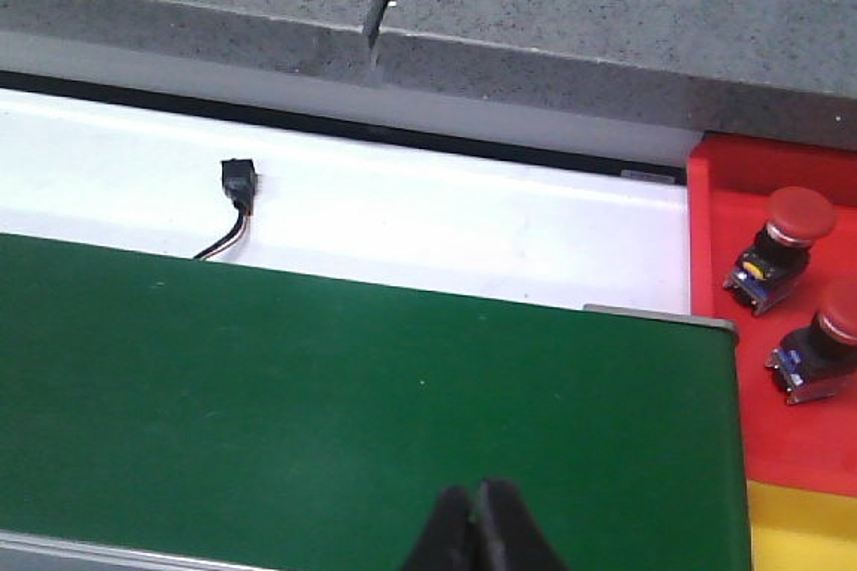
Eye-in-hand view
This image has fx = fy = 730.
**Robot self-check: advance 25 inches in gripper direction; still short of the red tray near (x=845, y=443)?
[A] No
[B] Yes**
[A] No

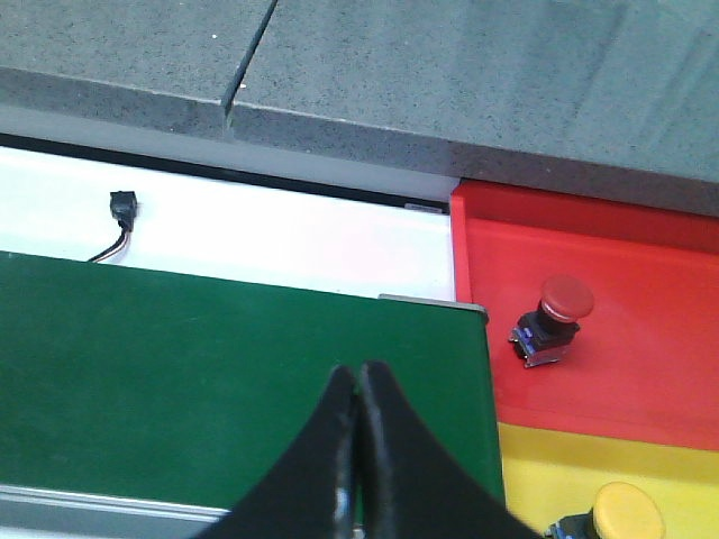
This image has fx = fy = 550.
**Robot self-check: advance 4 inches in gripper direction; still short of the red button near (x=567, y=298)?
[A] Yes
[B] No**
[A] Yes

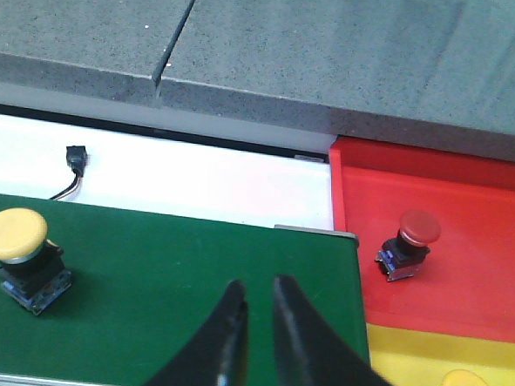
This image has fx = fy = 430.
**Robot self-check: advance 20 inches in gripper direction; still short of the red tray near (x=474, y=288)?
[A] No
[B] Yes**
[A] No

